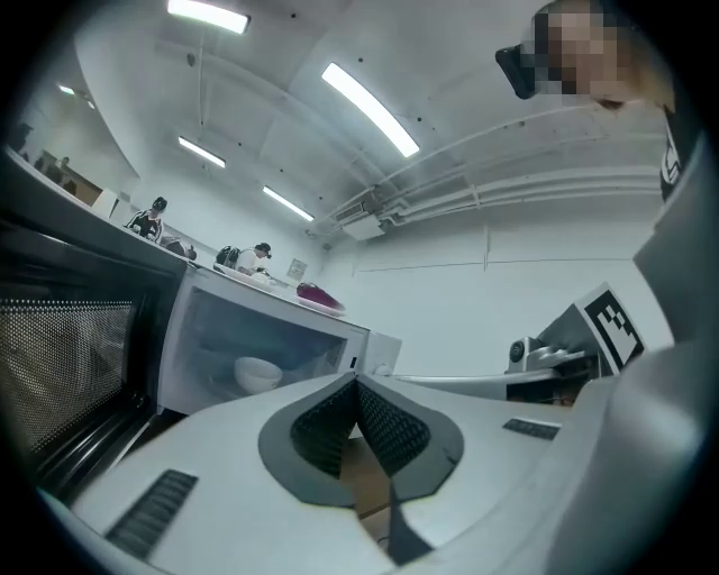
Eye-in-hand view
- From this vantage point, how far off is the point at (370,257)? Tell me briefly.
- Roughly 3.43m from the viewpoint.
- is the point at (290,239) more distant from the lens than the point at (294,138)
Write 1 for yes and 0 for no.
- 1
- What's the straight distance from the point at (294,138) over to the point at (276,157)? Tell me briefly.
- About 0.69m apart.
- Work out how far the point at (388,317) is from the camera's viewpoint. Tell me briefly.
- Maybe 2.48m.
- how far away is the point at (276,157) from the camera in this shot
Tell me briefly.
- Somewhere near 2.64m.
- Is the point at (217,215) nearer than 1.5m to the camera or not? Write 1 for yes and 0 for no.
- 0
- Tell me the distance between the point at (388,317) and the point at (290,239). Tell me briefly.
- Just about 3.46m.
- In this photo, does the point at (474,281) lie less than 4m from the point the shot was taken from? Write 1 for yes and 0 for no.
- 1
